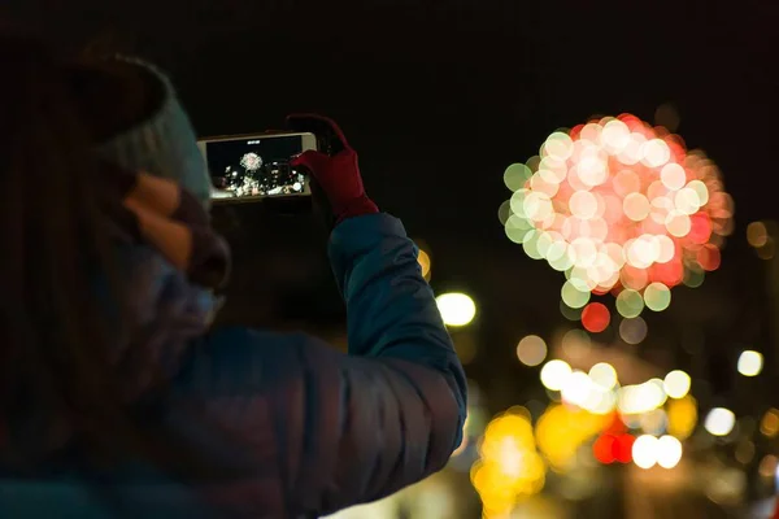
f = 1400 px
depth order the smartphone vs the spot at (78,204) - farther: smartphone
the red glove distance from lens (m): 1.53
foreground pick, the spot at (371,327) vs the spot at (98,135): spot at (98,135)
